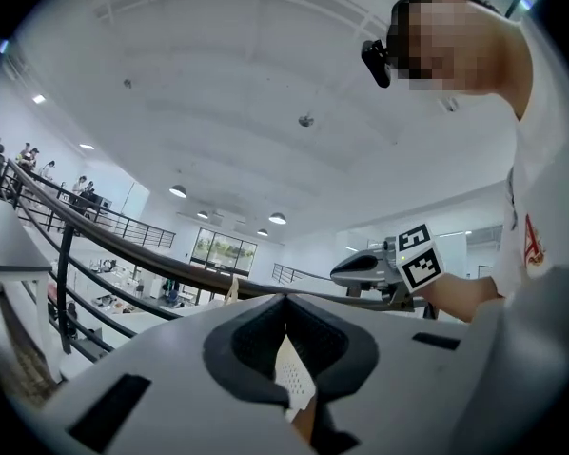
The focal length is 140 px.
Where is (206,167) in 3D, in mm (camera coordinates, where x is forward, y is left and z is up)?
(4241, 2622, 2019)

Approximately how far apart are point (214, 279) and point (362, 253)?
20.65 inches

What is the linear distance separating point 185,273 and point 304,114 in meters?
2.931

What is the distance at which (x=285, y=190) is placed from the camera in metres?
4.864

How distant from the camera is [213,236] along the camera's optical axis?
6396mm

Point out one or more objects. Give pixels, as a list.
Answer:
- basket [293, 373]

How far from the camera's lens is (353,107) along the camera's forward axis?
70.99 inches

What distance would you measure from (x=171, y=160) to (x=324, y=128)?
16.069 ft

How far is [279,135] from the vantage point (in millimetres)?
2808

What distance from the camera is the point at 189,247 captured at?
19.830 feet

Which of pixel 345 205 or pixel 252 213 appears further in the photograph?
pixel 252 213

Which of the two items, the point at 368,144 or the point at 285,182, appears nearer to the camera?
the point at 368,144

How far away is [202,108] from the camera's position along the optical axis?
2278 mm

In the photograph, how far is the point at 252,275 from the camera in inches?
254.05

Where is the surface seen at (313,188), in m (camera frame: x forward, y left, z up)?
(4.445, -0.926, 1.230)

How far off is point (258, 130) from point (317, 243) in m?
3.546

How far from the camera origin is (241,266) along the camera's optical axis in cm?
646.7
